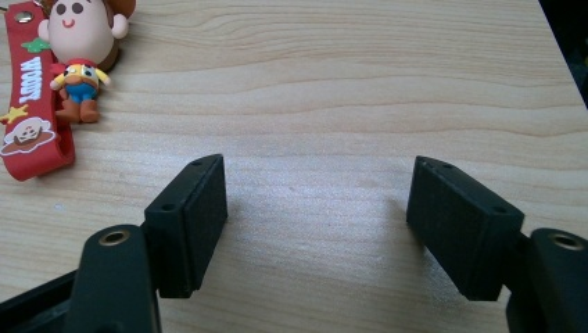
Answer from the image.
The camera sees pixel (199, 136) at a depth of 12.2 cm.
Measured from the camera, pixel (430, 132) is 12.5 cm away.
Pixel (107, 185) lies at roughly 11.1 cm from the camera.
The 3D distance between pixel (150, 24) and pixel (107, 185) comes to 9.2 cm.
